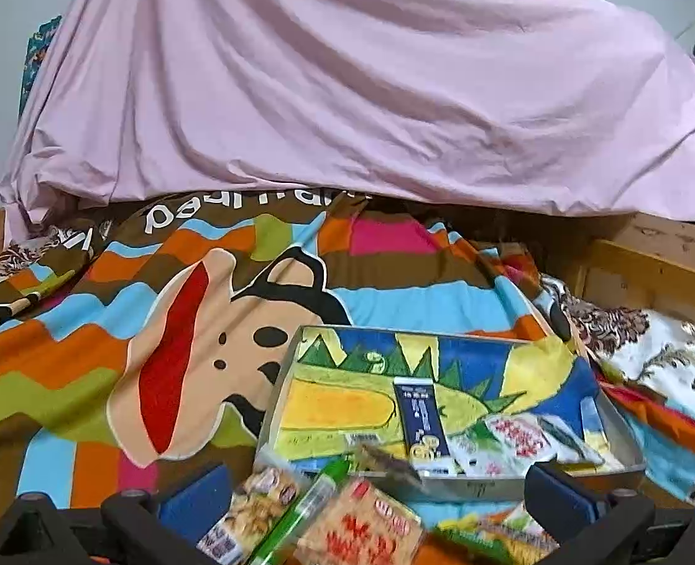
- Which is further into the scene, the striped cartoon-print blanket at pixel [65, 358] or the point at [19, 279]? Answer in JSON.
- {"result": "point at [19, 279]"}
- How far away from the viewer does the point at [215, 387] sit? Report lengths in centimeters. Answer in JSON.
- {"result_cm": 45.9}
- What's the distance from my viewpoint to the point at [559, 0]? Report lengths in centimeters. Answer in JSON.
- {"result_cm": 71.6}
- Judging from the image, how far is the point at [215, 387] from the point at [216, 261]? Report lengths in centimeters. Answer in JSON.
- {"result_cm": 18.9}
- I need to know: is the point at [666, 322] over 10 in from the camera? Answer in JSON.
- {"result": true}
